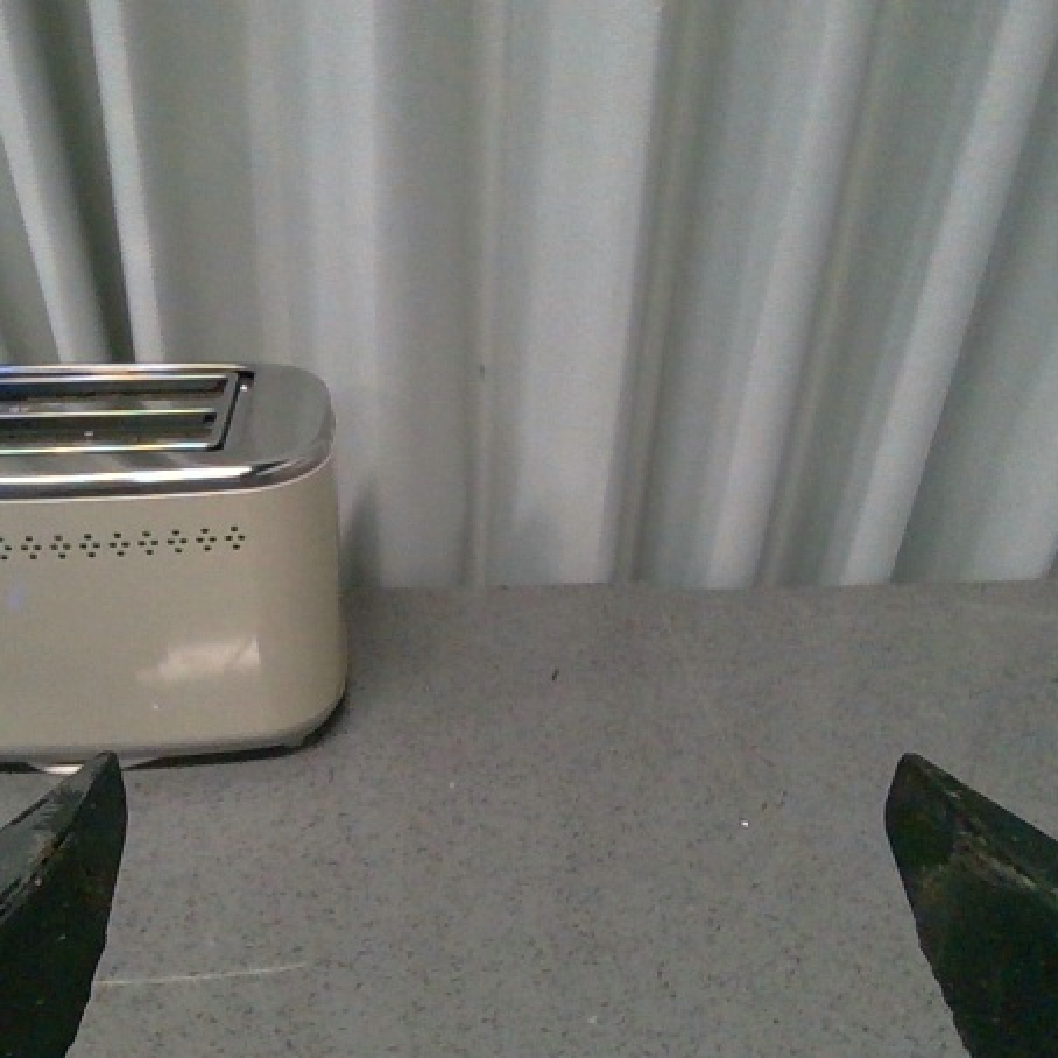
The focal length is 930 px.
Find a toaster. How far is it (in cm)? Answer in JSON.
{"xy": [87, 553], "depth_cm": 43.3}
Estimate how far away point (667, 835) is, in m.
0.470
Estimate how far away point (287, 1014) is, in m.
0.384
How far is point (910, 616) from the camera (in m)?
0.648
